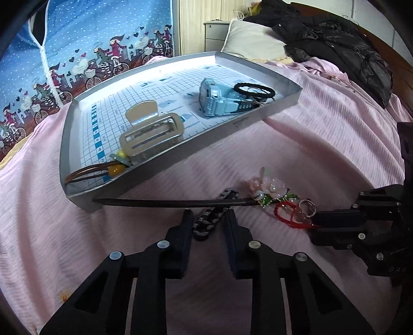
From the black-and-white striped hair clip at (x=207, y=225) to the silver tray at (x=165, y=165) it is 6.6 cm.
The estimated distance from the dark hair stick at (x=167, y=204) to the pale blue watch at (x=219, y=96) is 12.7 cm.
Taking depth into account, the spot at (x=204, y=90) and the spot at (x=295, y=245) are 18.8 cm apart.
